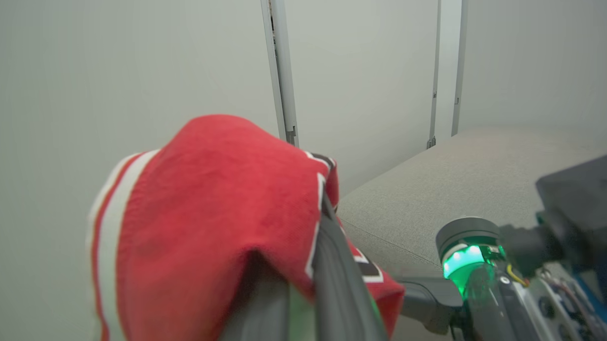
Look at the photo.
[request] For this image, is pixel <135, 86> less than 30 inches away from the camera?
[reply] yes
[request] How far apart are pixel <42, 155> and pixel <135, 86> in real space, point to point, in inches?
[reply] 8.3 inches
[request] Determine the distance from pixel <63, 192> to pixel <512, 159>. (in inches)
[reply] 43.3 inches
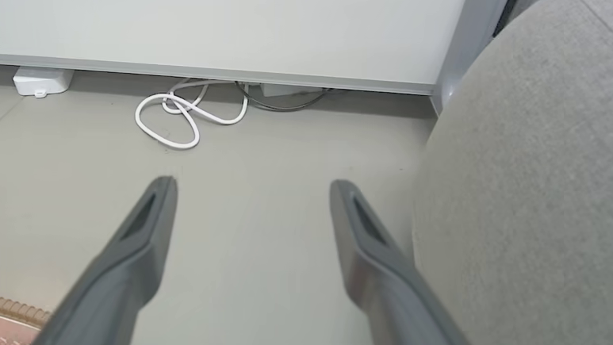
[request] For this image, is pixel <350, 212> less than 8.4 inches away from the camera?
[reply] yes
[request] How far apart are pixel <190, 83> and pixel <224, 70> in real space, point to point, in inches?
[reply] 4.8 inches
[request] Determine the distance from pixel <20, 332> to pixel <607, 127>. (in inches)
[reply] 14.5 inches
